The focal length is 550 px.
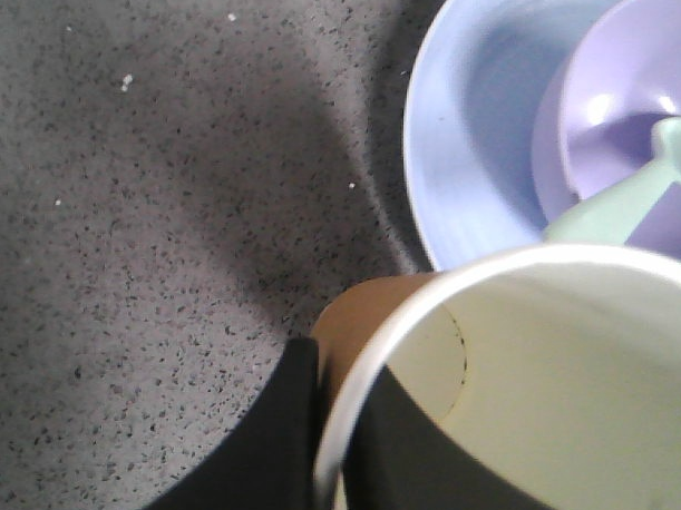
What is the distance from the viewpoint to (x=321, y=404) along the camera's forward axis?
0.093m

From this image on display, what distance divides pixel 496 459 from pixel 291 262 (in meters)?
0.118

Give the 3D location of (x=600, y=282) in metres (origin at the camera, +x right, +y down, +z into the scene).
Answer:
(0.047, 0.005, 0.101)

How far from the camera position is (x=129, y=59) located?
232 mm

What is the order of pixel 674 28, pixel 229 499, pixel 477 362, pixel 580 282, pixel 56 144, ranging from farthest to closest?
pixel 674 28, pixel 56 144, pixel 477 362, pixel 580 282, pixel 229 499

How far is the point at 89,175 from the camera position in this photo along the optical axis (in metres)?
0.225

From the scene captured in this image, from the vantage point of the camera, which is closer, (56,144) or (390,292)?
(390,292)

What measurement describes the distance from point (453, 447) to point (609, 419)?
0.211 ft

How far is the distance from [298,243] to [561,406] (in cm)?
13.0

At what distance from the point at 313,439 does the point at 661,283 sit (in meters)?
0.062

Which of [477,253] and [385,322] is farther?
[477,253]

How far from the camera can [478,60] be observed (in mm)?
241

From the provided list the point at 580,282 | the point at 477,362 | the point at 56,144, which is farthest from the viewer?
the point at 56,144

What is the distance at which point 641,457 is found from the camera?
0.116m

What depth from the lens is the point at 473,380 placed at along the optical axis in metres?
0.181

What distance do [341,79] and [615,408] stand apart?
0.584ft

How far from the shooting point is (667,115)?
0.265 metres

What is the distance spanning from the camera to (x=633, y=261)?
88mm

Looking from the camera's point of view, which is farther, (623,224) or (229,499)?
(623,224)

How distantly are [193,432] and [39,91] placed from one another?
154 mm

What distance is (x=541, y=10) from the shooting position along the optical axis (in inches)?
9.88

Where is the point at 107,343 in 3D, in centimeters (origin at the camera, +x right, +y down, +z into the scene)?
(-9.3, 3.5, 22.0)

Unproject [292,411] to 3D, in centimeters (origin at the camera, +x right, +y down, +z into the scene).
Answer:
(-0.7, 2.4, 8.6)
